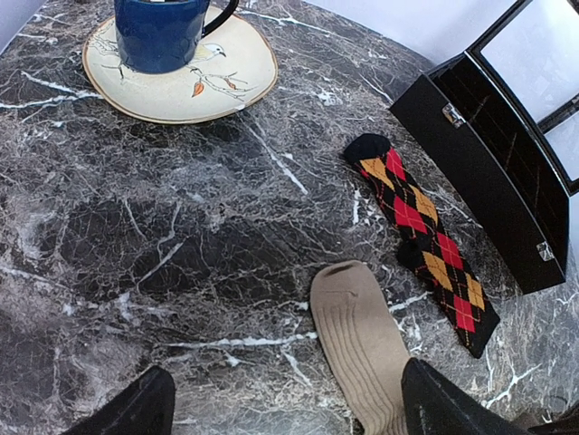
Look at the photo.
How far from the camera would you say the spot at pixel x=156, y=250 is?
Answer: 216 mm
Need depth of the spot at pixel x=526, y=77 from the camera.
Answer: 426 mm
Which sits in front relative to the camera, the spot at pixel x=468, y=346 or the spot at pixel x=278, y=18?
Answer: the spot at pixel x=468, y=346
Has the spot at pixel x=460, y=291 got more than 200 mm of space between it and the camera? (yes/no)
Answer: yes
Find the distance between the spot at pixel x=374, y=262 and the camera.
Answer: 282 mm
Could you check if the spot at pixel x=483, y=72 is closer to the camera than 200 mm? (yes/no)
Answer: no
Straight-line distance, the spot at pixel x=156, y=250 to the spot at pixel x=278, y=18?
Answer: 368 mm
